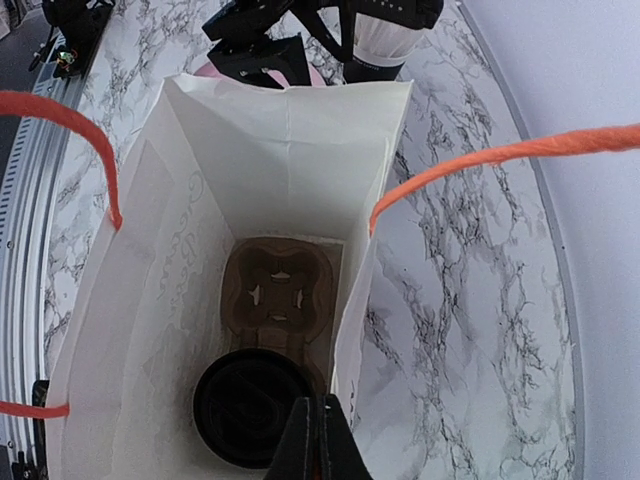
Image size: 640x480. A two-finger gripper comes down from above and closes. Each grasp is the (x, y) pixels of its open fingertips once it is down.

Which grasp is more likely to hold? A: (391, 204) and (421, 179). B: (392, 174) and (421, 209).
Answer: B

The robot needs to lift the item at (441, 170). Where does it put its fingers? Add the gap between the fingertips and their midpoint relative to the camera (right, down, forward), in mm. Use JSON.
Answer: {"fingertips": [[392, 172], [424, 210]], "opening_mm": 29, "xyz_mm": [54, -26, 189]}

